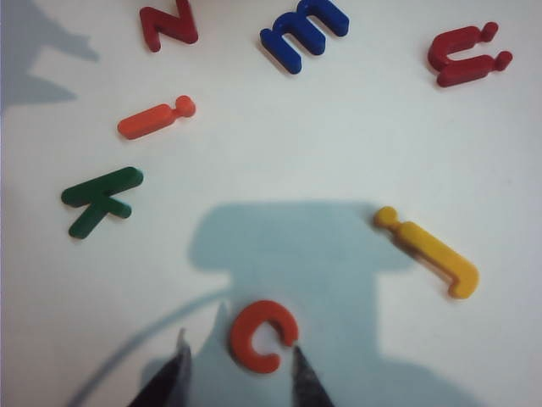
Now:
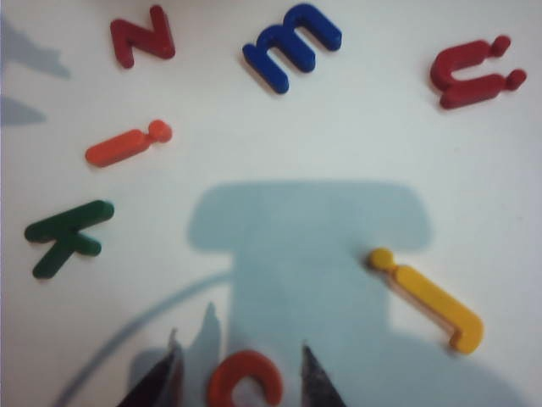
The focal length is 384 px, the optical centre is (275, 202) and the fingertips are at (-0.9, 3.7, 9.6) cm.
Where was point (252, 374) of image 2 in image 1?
[269, 320]
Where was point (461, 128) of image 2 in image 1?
[455, 104]
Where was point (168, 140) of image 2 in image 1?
[192, 115]
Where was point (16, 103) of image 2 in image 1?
[49, 83]
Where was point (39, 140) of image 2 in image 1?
[71, 115]
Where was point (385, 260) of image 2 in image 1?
[390, 219]
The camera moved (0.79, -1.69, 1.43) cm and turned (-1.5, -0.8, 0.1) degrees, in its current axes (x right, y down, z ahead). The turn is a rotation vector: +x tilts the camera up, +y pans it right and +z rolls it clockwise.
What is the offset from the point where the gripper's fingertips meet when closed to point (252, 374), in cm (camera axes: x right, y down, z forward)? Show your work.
Match in image 1: (269, 320)
Lens distortion: small
Corrected for the turn = (269, 320) rotated by (1.5, 0.8, -0.1) degrees = (275, 309)
Parallax in y = 309 − 374 = -65 px
Pixels from centre = 309 − 202 = 107 px
Depth = (focal length × move down − pixels from centre × move ahead) ÷ parallax = (384 × (-1.69) − 107 × 1.43) ÷ (-65) = (-648.96 − 153.01) ÷ (-65) = -801.97 ÷ (-65) = 12.3 cm
Right of the camera = (x − centre x) × depth ÷ focal length = (252 − 275) × 12.3 ÷ 384 = -0.7 cm
Down from the camera = (y − centre y) × depth ÷ focal length = (374 − 202) × 12.3 ÷ 384 = 5.5 cm
From the fingertips = (right, down, depth) − fingertips = (-0.7, 5.5, 12.3) − (-0.9, 3.7, 9.6) = (0.2, 1.8, 2.7) cm
Between the fingers? no
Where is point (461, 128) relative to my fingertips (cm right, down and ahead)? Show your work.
Match in image 1: (455, 104)
Lens distortion: small
Corrected for the turn = (455, 104) rotated by (1.5, 0.8, -0.1) degrees = (463, 92)
Parallax in y = 92 − 128 = -36 px
Pixels from centre = 92 − 202 = -110 px
Depth = (focal length × move down − pixels from centre × move ahead) ÷ parallax = (384 × (-1.69) − (-110) × 1.43) ÷ (-36) = (-648.96 − (-157.3)) ÷ (-36) = -491.66 ÷ (-36) = 13.7 cm
Right of the camera = (x − centre x) × depth ÷ focal length = (461 − 275) × 13.7 ÷ 384 = 6.6 cm
Down from the camera = (y − centre y) × depth ÷ focal length = (128 − 202) × 13.7 ÷ 384 = -2.6 cm
From the fingertips = (right, down, depth) − fingertips = (6.6, -2.6, 13.7) − (-0.9, 3.7, 9.6) = (7.5, -6.3, 4.1) cm
Between the fingers? no
